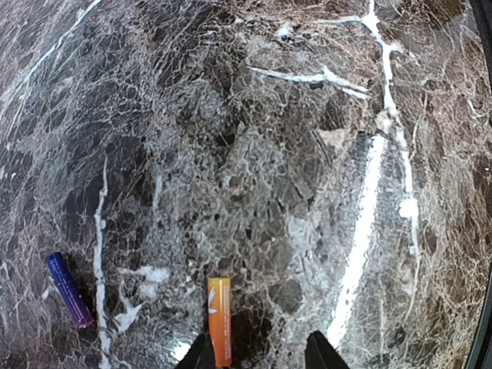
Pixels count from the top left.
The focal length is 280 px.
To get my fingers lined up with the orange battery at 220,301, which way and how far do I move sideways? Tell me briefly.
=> Estimate: 0.018 meters to the left.
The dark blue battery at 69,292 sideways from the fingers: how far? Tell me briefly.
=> 0.098 meters to the left, approximately.
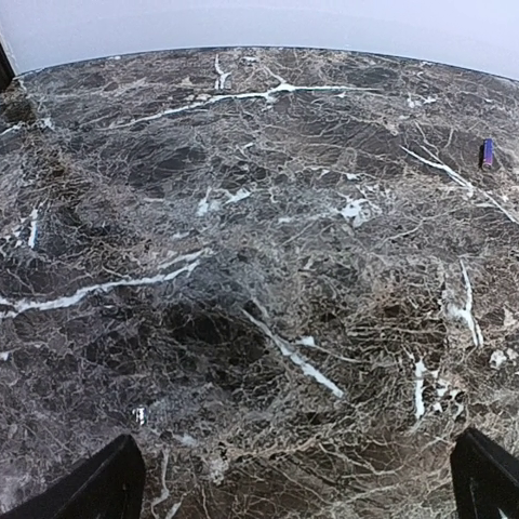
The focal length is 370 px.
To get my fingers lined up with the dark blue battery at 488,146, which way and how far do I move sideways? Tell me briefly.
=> Estimate: 0.200 meters to the right.
